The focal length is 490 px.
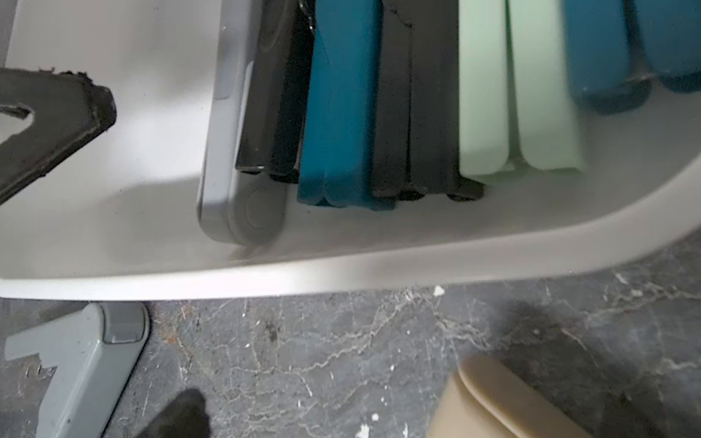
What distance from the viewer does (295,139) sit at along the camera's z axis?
0.666ft

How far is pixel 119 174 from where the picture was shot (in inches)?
12.72

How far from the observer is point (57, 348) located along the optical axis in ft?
1.033

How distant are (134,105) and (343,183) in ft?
0.688

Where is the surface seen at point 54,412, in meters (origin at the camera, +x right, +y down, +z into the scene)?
(-0.155, 0.092, 0.302)

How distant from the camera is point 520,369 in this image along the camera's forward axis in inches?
6.53

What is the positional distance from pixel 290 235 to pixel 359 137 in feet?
0.231

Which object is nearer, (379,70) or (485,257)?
(485,257)

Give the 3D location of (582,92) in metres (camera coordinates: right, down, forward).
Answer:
(0.066, -0.034, 0.129)

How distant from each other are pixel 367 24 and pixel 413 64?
0.028 m

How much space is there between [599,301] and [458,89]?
0.077 meters

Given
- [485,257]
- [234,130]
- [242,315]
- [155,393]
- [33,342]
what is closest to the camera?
[485,257]

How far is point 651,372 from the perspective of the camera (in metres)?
0.140

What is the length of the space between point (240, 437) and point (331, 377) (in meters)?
0.060

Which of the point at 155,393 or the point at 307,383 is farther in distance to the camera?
the point at 155,393

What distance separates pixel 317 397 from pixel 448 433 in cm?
8.4

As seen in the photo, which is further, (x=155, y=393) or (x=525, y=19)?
(x=155, y=393)

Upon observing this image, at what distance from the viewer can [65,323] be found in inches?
12.27

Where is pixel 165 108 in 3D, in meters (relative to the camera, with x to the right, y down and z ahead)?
(-0.113, -0.066, 0.313)

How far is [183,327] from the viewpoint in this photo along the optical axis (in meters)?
0.285

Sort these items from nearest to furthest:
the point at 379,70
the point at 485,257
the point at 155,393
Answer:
1. the point at 485,257
2. the point at 379,70
3. the point at 155,393

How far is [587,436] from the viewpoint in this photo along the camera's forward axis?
14.9 centimetres

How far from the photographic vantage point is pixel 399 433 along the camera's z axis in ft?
0.635
